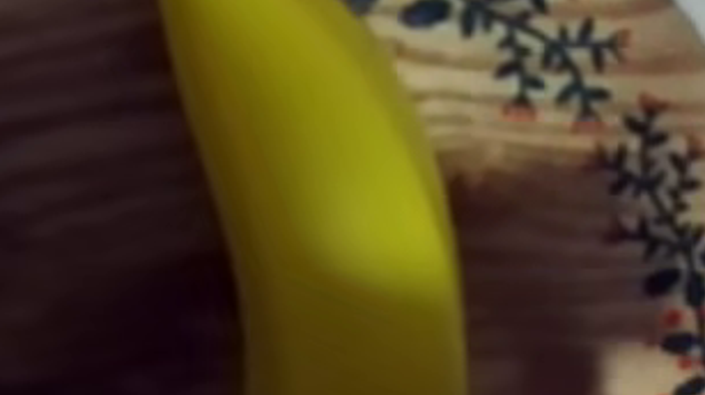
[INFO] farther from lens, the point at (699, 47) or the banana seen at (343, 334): the point at (699, 47)
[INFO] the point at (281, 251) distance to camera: 10.5 cm
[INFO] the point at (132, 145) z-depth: 12.5 cm
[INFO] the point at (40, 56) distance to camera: 11.6 cm
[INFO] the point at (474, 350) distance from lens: 14.7 cm
